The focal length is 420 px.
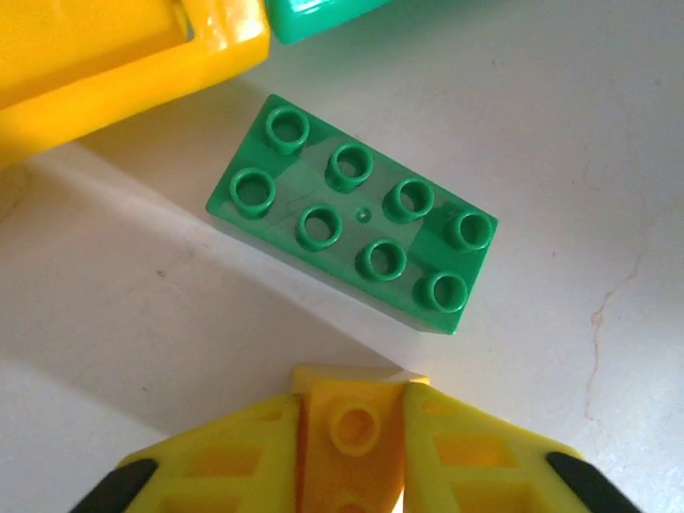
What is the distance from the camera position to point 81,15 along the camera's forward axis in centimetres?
6.8

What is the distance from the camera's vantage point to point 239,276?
0.354 feet

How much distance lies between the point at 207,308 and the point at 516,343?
8.7cm

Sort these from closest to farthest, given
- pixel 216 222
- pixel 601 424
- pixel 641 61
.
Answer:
pixel 216 222, pixel 601 424, pixel 641 61

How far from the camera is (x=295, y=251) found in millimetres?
91

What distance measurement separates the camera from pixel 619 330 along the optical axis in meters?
0.13

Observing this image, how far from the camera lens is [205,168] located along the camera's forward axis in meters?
0.11

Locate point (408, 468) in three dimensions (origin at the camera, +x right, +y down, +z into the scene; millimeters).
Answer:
(10, 33, 64)

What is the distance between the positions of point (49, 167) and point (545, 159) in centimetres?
13.9

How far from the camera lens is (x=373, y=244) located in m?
0.09

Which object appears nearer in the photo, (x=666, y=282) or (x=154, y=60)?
(x=154, y=60)

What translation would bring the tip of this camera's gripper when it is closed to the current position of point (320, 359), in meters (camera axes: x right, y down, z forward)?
(-0.007, -0.008, 0.016)

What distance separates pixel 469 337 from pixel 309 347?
1.80 inches

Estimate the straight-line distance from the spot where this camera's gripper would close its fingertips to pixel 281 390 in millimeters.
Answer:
22

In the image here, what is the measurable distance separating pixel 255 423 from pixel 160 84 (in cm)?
6.5

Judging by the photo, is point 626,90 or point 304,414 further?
point 626,90

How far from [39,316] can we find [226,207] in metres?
0.05

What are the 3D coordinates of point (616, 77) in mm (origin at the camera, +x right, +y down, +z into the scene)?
(93, -61, 142)

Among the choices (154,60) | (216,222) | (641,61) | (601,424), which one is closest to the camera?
(154,60)

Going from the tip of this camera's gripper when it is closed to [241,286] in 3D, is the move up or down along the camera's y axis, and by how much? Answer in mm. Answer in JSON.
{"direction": "up", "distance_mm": 27}

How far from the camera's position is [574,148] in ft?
0.44

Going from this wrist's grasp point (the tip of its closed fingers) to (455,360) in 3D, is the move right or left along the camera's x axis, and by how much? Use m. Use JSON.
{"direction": "right", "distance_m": 0.030}

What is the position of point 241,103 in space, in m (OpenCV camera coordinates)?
(-0.028, -0.041, 0.114)

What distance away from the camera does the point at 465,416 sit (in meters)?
0.08

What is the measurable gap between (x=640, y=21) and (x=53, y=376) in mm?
211

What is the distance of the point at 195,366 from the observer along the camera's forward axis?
103 mm

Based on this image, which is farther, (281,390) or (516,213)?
(516,213)
